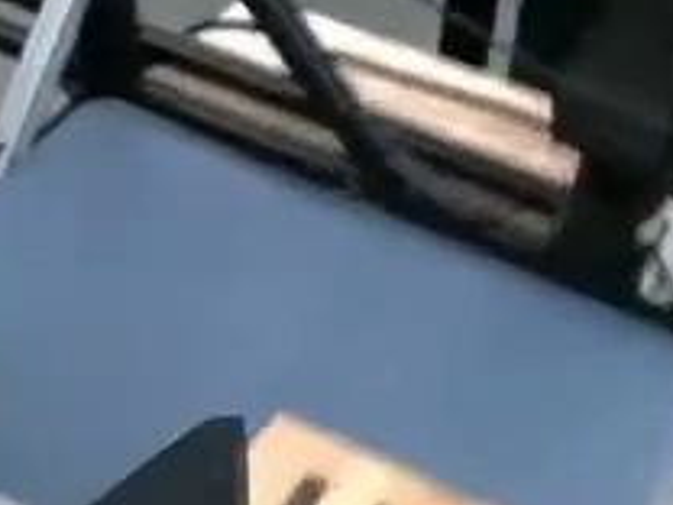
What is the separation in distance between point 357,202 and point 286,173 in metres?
0.054

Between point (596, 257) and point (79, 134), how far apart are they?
353mm

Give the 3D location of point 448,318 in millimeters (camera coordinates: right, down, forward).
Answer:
(66, 39, 604)

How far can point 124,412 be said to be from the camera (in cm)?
54.6

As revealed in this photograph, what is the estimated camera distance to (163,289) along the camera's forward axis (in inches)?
24.10

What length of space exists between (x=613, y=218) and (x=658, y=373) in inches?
3.81

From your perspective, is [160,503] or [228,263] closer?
[160,503]

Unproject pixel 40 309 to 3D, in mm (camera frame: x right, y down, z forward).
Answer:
(-166, 33, 598)

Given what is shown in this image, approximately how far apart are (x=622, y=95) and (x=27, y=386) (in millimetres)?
357

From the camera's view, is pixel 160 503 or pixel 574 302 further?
pixel 574 302

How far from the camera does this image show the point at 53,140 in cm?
71.3

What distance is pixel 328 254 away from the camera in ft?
2.100

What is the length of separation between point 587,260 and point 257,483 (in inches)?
13.82

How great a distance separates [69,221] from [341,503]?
38.3cm

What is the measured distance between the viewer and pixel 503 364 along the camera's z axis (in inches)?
22.76

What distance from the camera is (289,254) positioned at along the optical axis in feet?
2.097

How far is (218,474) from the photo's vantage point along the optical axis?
0.090 m

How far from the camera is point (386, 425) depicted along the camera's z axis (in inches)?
21.47

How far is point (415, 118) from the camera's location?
727mm

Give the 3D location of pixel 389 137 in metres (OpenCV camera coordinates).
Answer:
(0.035, -0.073, 0.670)

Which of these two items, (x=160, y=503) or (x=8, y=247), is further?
(x=8, y=247)
